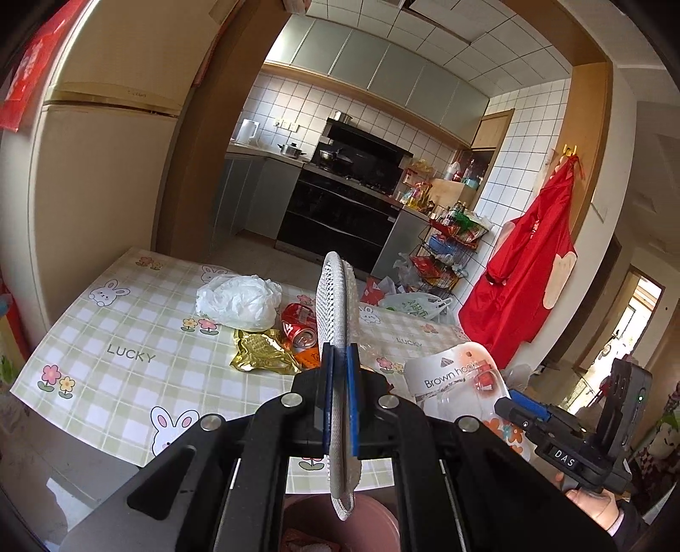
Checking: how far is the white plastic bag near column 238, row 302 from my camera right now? 46.0 centimetres
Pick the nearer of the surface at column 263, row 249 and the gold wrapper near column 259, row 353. the gold wrapper near column 259, row 353
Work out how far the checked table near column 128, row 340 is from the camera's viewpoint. 33.9 centimetres
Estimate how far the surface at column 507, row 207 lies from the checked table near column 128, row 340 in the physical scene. 195.8 centimetres
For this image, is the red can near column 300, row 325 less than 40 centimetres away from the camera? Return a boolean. false
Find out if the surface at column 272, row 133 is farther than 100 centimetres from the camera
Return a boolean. true
